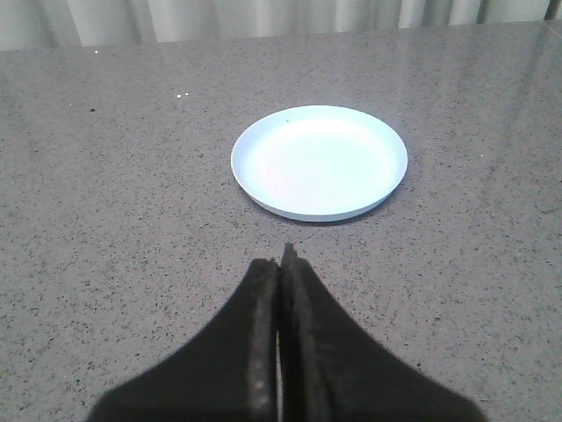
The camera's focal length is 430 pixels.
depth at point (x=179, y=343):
33 centimetres
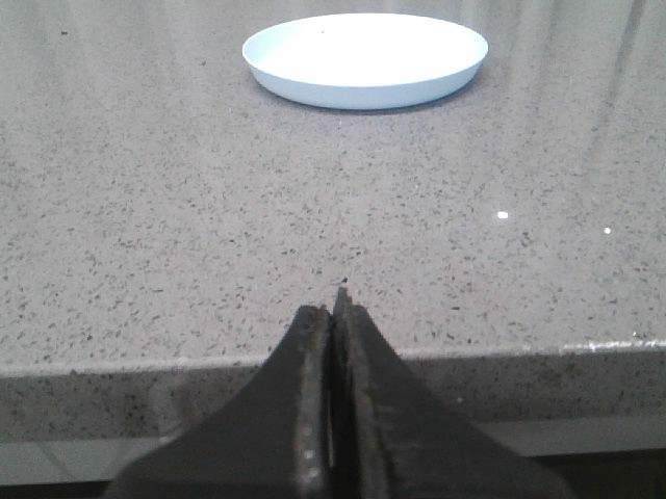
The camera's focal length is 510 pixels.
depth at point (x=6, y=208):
25 centimetres
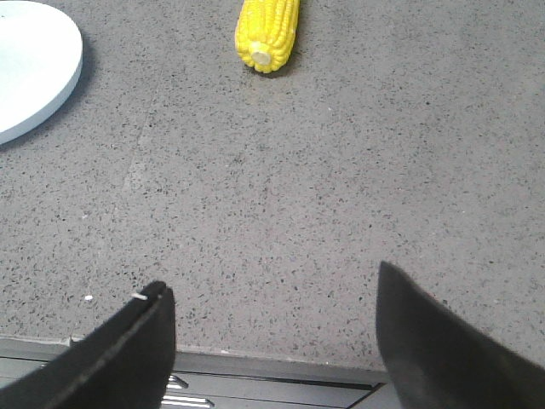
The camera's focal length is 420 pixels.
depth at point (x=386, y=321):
11 centimetres
